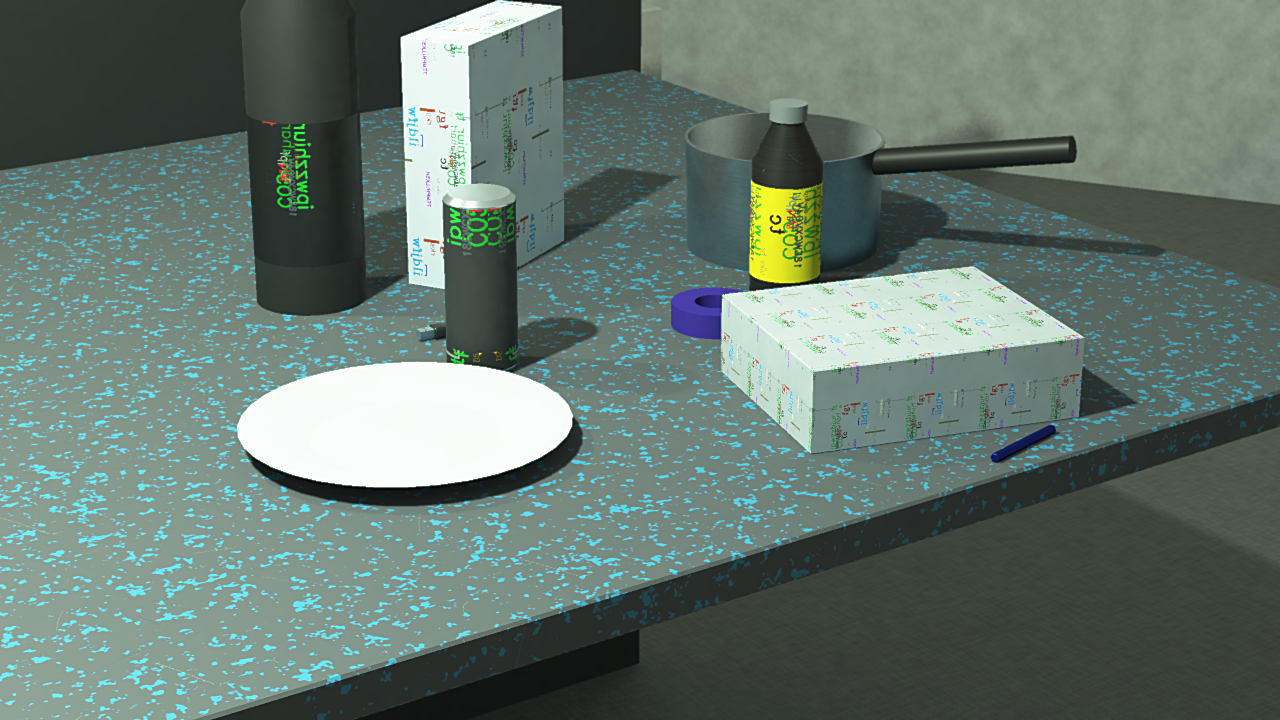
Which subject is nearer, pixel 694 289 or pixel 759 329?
pixel 759 329

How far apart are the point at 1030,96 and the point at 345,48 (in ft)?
10.801

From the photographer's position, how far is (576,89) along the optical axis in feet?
8.327

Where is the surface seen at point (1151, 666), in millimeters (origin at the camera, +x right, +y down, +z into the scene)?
(631, 378, 2888)

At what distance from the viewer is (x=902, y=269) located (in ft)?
6.416

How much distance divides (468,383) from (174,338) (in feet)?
0.870

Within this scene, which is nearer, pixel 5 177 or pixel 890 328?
pixel 890 328

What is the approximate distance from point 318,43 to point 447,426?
0.343m

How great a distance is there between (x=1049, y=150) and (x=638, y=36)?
0.833m

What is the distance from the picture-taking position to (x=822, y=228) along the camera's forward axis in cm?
193.5

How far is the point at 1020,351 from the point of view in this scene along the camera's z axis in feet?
5.279

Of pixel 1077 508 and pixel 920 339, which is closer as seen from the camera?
pixel 920 339

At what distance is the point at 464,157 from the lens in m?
1.854

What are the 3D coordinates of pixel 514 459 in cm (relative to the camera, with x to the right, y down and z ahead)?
(-8.2, 6.5, 153.6)

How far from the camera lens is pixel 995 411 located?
5.310 ft

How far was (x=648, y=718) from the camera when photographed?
276.3 cm

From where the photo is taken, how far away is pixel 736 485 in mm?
1531
